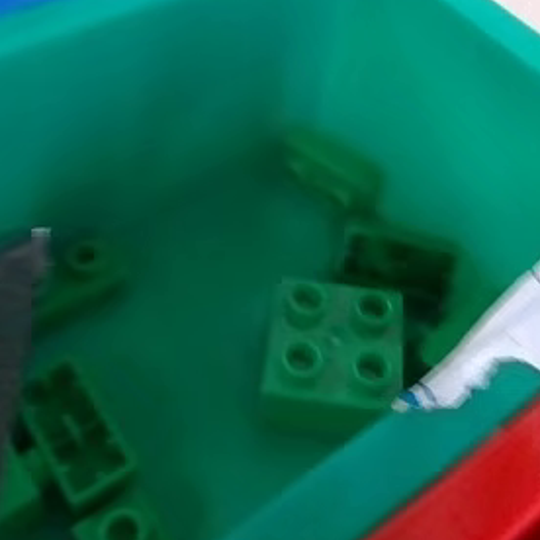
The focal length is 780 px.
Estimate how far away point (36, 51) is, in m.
0.156
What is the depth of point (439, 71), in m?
0.190
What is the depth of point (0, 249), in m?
0.088
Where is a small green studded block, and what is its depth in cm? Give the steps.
Location: (335, 337)
Endpoints: (326, 432), (344, 287)
Size in the image = √((344 − 326)² + (432 − 287)²) = 146 px
Real size ≈ 3.4 cm
Distance from the camera = focal length × real size ÷ size in the image = 780 × 3.4 ÷ 146 = 18.2 cm
